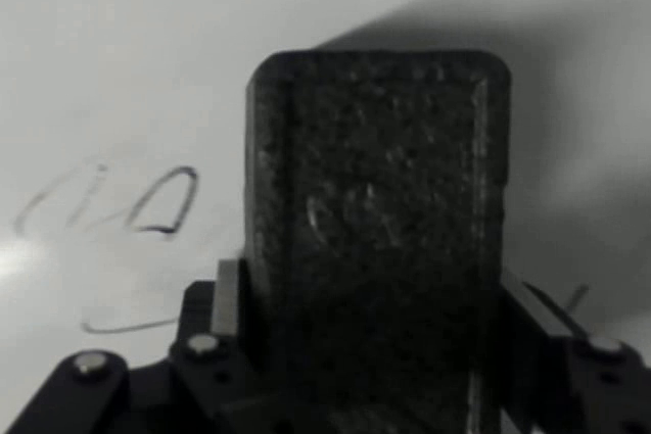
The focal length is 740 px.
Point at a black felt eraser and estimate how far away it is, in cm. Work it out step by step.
Position in the image: (376, 123)
Edge pixels: (245, 251), (499, 256)
Size in the image = √((499 − 245)² + (256 − 251)²) = 254 px
True size ≈ 4.9 cm
Distance = focal length × true size / size in the image = 740 × 4.9 / 254 = 14.3 cm
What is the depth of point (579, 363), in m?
0.122
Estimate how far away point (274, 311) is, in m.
0.144
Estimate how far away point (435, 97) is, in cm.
14.1
